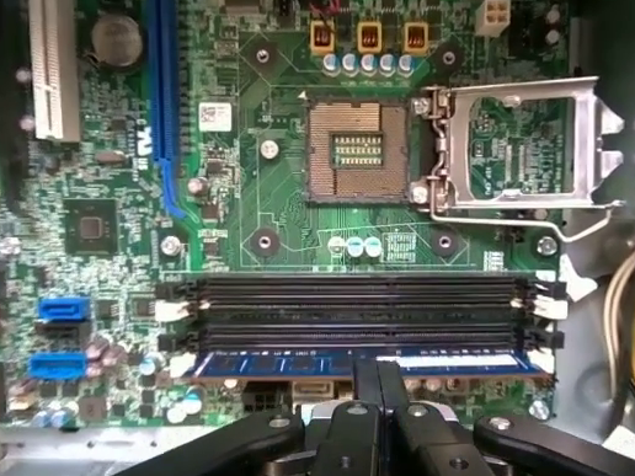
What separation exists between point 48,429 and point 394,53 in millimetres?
226

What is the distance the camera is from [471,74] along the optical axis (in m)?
0.195

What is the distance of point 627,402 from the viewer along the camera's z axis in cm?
20.8

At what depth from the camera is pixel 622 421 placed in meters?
0.214

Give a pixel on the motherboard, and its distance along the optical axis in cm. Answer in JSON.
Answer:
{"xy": [255, 207], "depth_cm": 20.4}

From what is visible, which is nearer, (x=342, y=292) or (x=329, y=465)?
(x=329, y=465)

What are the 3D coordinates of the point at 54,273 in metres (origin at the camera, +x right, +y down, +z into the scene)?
(-0.110, 0.015, 0.209)

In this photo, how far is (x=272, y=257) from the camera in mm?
205

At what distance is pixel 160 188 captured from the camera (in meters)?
0.204

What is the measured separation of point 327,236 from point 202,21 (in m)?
0.100

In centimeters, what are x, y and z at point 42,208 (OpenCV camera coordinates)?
(-11.4, -1.2, 20.6)

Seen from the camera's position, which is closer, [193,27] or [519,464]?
[519,464]

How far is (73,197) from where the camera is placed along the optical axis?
206 millimetres

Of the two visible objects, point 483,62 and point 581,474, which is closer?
point 581,474

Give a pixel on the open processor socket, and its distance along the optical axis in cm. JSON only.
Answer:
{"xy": [356, 149], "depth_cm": 19.9}

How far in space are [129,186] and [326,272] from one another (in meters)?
0.089

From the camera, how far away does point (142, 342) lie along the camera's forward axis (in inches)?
8.28

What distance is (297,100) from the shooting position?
0.653 ft

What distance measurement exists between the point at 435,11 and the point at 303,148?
0.076 m

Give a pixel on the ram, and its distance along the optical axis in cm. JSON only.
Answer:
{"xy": [267, 364], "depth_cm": 19.3}
